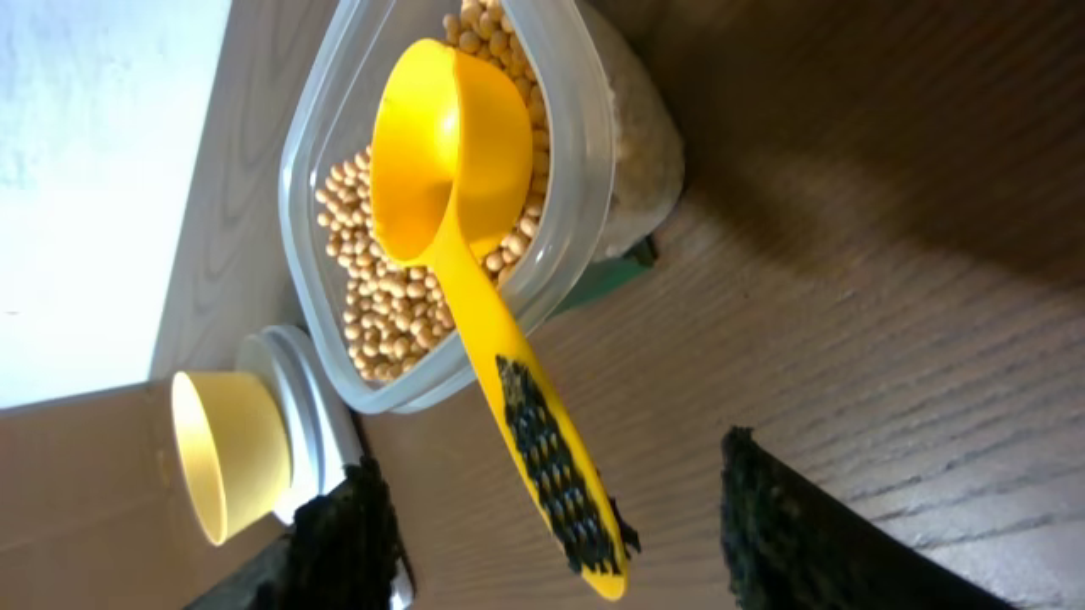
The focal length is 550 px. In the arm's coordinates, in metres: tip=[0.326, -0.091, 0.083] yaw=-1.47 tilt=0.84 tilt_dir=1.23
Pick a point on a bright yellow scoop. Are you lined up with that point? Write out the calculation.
Bright yellow scoop: at (431, 90)
Going straight down, the gripper lands at: (599, 475)
Error right in the image ≈ -0.083 m
Error up in the image ≈ 0.091 m
Image right, in the arm's axes = (cos(yaw), sin(yaw)) = (cos(-1.47), sin(-1.47)) = (0.101, -0.995)
Image up, in the arm's axes = (-sin(yaw), cos(yaw)) = (0.995, 0.101)
Move = error right × image right + error up × image up = -0.083 × (0.101, -0.995) + 0.091 × (0.995, 0.101) = (0.082, 0.092) m
Goal = tip + move = (0.326, -0.091) + (0.082, 0.092) = (0.408, 0.001) m
Length of the move = √(0.082² + 0.092²) = 0.123 m
Lined up (within 0.02 m)? 0.123 ≥ 0.02, so no
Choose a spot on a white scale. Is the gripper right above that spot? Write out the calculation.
White scale: at (277, 354)
Going straight down, the gripper lands at: (599, 475)
Error right in the image ≈ -0.322 m
Error up in the image ≈ -0.032 m, after correcting for the viewing angle (in raw pixels, the point is above the landing spot)
Image right, in the arm's axes = (cos(yaw), sin(yaw)) = (cos(-1.47), sin(-1.47)) = (0.101, -0.995)
Image up, in the arm's axes = (-sin(yaw), cos(yaw)) = (0.995, 0.101)
Move = error right × image right + error up × image up = -0.322 × (0.101, -0.995) + (-0.032) × (0.995, 0.101) = (-0.064, 0.317) m
Goal = tip + move = (0.326, -0.091) + (-0.064, 0.317) = (0.262, 0.226) m
Length of the move = √((-0.064)² + 0.317²) = 0.323 m
Lined up (within 0.02 m)? 0.323 ≥ 0.02, so no
